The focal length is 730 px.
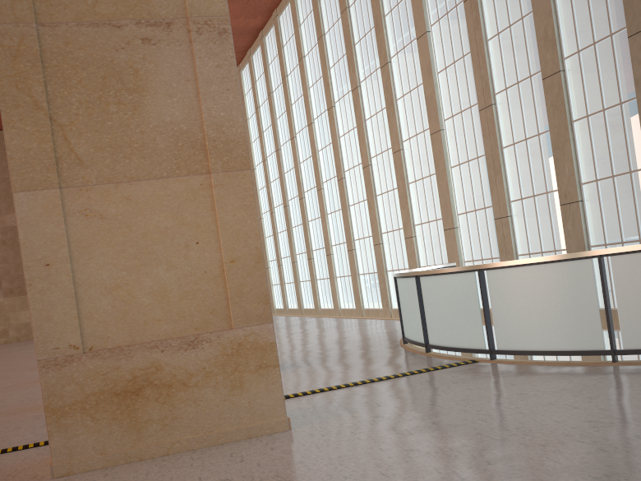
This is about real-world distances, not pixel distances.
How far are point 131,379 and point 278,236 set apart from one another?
39.0 meters

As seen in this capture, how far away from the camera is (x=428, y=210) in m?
28.0

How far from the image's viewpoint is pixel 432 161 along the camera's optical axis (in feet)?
89.5

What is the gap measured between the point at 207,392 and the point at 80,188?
120 inches

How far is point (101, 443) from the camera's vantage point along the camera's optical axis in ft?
28.9

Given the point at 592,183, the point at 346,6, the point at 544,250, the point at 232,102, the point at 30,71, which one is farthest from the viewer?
the point at 346,6

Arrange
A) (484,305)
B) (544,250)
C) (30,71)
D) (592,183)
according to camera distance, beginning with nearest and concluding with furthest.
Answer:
(30,71) → (484,305) → (592,183) → (544,250)

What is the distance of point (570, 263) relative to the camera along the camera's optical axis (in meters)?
11.7

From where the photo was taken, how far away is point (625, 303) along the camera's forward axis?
1114 centimetres

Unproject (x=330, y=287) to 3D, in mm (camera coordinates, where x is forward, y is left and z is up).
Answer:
(39071, -546, -2526)

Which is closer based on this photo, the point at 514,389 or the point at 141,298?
the point at 141,298

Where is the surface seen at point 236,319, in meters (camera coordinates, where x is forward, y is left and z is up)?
(9.50, 1.11, -1.04)

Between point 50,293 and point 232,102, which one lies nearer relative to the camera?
point 50,293

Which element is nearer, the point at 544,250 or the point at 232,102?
the point at 232,102

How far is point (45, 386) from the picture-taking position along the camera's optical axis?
28.5 ft

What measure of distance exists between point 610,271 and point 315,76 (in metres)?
22.4

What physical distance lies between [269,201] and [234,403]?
39511 mm

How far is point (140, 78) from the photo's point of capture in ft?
30.9

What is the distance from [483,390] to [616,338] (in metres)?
10.1

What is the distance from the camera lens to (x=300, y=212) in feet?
141

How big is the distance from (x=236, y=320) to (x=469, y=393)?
358 centimetres

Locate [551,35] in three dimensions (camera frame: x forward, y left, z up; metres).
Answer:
(20.11, -6.16, 5.46)

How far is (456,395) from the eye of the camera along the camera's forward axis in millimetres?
10462
